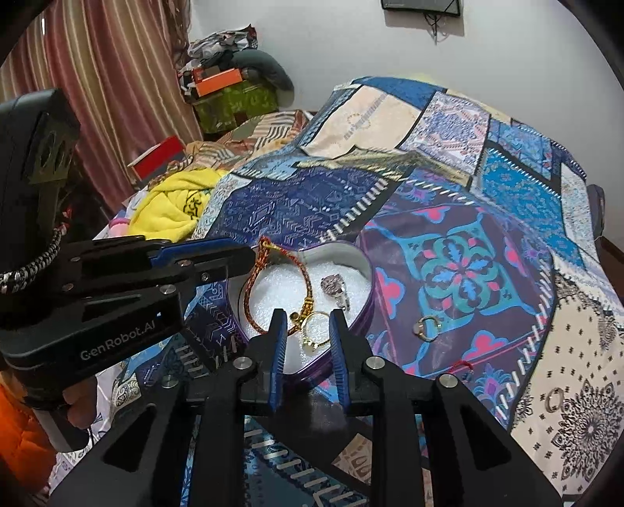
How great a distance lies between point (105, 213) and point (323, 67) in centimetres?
170.2

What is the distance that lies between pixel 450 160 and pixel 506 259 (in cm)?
31.0

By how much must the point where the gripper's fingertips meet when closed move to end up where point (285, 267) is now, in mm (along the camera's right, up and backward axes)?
(-15, 30, -44)

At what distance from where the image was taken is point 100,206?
1.144 metres

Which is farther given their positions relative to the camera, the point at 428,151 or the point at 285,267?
the point at 428,151

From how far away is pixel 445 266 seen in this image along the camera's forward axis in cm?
17.1

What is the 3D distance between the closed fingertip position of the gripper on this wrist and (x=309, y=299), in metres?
0.023

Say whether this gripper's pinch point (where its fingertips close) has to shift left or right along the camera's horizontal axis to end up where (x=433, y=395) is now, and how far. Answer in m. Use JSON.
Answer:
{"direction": "right", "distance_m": 0.041}

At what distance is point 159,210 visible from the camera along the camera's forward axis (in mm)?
411

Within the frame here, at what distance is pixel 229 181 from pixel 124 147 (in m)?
1.524

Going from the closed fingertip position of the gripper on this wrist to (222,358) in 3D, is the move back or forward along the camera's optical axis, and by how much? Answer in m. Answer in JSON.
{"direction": "forward", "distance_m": 0.028}

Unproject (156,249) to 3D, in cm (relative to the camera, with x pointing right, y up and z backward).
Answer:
(-8.8, 0.5, -12.5)

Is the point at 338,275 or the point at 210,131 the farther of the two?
the point at 210,131

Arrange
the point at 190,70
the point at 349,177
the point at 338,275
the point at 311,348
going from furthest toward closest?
the point at 190,70 → the point at 349,177 → the point at 338,275 → the point at 311,348

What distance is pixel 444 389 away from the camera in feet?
0.192

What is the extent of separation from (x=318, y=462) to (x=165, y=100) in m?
1.952

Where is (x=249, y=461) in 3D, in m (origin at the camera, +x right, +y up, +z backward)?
(-0.034, -0.123, -0.105)

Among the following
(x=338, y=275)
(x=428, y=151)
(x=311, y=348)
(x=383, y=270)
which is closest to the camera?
(x=311, y=348)

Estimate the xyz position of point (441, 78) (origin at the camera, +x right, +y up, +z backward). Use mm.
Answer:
(710, 934, -832)

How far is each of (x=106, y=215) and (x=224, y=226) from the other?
1547 mm

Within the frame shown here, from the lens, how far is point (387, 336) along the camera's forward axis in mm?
156

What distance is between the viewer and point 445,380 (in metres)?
0.062

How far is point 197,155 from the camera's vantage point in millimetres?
818

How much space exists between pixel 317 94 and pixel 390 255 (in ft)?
5.173

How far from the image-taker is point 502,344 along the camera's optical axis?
5.02 inches

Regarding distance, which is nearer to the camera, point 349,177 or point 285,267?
point 285,267

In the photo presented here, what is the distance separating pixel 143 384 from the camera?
0.151 metres
